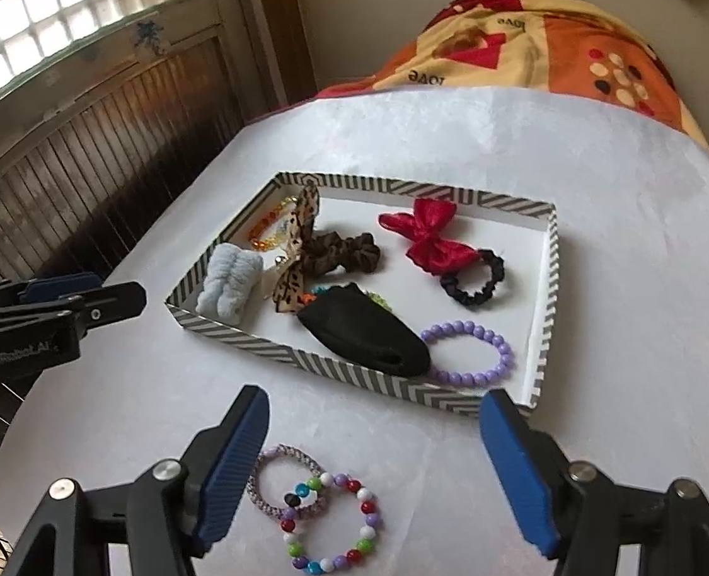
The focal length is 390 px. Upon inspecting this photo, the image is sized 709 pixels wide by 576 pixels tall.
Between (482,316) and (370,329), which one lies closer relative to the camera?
(370,329)

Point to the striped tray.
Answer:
(546, 304)

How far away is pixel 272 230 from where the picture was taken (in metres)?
0.437

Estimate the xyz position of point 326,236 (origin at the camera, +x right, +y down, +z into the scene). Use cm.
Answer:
(-2.8, -5.3, 39.0)

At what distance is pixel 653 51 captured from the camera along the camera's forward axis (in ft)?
1.460

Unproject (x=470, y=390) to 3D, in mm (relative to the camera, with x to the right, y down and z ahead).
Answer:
(84, 75, 265)

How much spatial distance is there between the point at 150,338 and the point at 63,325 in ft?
0.855

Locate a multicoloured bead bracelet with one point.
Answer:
(331,524)

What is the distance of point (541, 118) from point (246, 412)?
484 millimetres

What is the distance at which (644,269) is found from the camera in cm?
30.9

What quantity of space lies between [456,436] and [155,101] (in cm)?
66.7

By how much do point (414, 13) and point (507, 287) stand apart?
65.4 cm

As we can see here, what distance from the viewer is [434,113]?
471 mm

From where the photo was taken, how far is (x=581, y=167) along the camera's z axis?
0.387 m

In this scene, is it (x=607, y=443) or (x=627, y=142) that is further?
(x=627, y=142)

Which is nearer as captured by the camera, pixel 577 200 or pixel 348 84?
pixel 577 200

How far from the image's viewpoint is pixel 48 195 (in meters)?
0.417

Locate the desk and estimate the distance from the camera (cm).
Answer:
[640, 240], 33.4 cm

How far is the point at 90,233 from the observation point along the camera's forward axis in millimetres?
503

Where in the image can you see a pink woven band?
(287,481)

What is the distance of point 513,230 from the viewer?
37.3 centimetres
